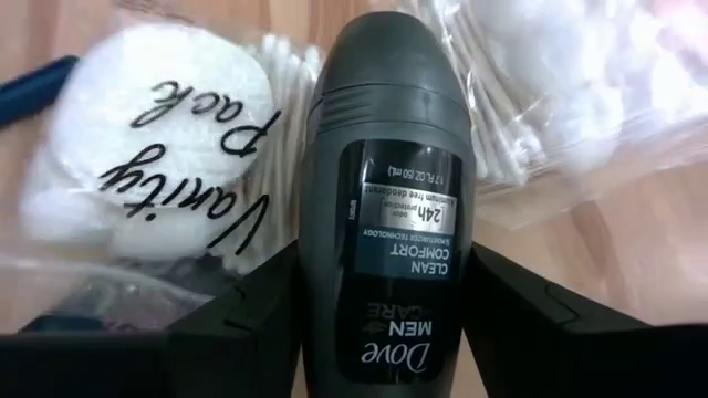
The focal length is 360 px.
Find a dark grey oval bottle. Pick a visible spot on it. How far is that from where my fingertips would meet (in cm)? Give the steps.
Where the fingertips would meet: at (386, 258), depth ≈ 10.9 cm
Dark grey oval bottle: at (387, 186), depth ≈ 7.7 cm
Forward = object depth - fingertip depth = 7.7 - 10.9 = -3.2 cm
Right of the fingertips ≈ -0.3 cm
Down from the fingertips ≈ -2.1 cm
Distance = sqrt(forward^2 + right^2 + down^2) = sqrt((-3.2)^2 + (-0.3)^2 + (-2.1)^2) = 3.8 cm
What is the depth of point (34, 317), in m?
0.111
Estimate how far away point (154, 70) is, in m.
0.116
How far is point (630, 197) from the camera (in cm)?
13.6
